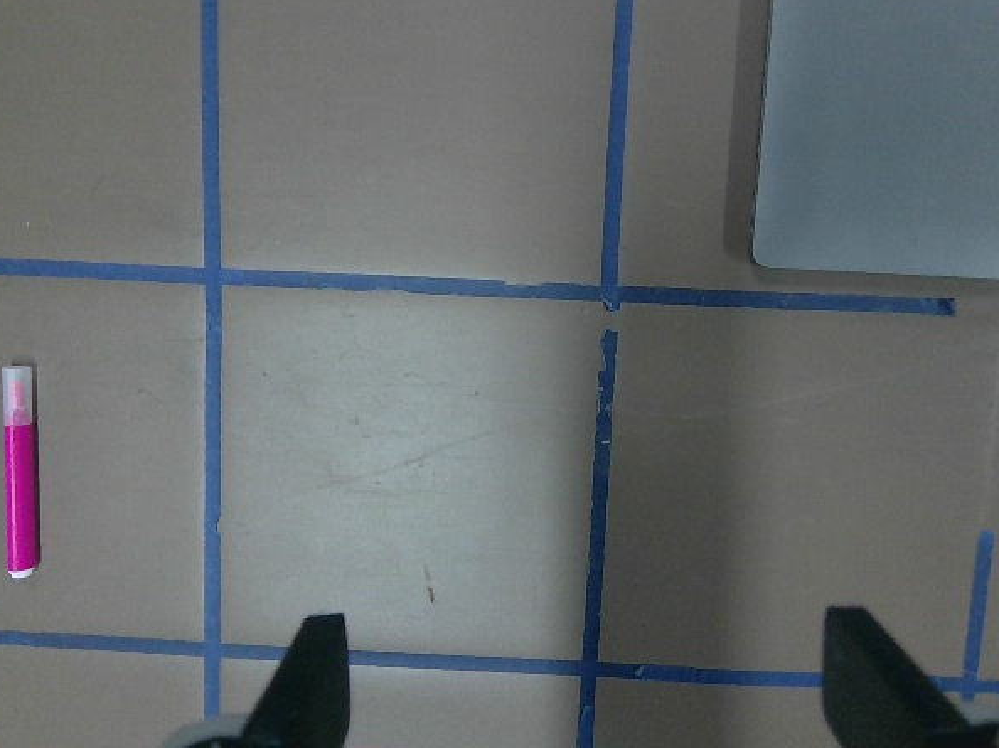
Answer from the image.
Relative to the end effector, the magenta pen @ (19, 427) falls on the left.
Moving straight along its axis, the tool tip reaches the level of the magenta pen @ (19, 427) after thirty-one centimetres.
